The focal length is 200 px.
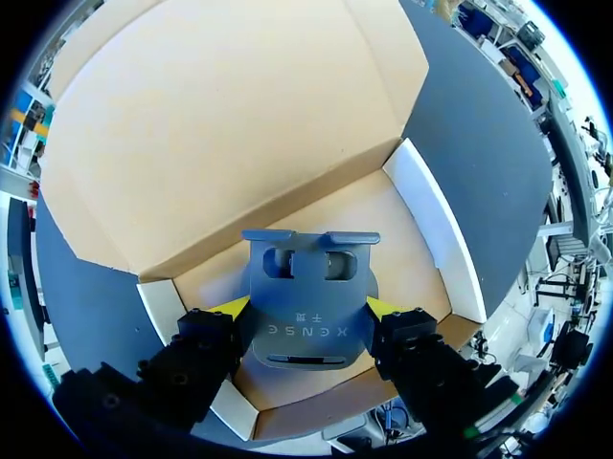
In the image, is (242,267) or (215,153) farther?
(242,267)

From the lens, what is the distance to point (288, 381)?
0.120m

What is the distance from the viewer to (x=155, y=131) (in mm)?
63

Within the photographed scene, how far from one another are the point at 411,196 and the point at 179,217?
0.138m

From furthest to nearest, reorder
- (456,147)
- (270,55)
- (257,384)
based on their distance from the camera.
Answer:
(456,147)
(257,384)
(270,55)

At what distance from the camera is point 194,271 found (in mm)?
127

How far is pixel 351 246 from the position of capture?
87 mm

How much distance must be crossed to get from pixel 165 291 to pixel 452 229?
0.191 metres

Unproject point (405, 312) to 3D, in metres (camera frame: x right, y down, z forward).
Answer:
(0.041, 0.037, 0.072)

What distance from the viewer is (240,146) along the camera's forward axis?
0.260ft

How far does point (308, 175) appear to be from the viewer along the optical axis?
96 mm

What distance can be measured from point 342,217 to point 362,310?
0.215ft

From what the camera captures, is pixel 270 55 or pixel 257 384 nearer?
pixel 270 55

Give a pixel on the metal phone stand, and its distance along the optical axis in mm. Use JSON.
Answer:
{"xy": [308, 316], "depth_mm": 85}

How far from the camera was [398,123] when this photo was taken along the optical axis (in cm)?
9.4

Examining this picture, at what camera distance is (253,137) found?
0.259ft

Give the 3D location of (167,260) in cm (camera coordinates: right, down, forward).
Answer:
(-8.0, 2.1, 9.3)

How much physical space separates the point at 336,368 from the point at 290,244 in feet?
0.237
